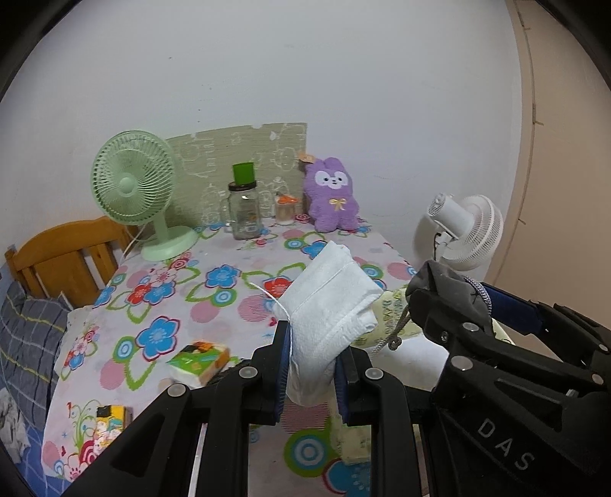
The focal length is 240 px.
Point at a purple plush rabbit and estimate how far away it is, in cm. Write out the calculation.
Position in the image: (327, 183)
Edges: (310, 199), (352, 191)
Size in the image = sqrt((352 - 310)**2 + (199 - 191)**2) = 43 px
True size ~ 11.4 cm
Distance from the camera = focal length * true size / size in the image = 240 * 11.4 / 43 = 63.6 cm
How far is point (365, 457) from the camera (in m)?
0.12
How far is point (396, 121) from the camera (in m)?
0.60
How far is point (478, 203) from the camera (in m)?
0.63
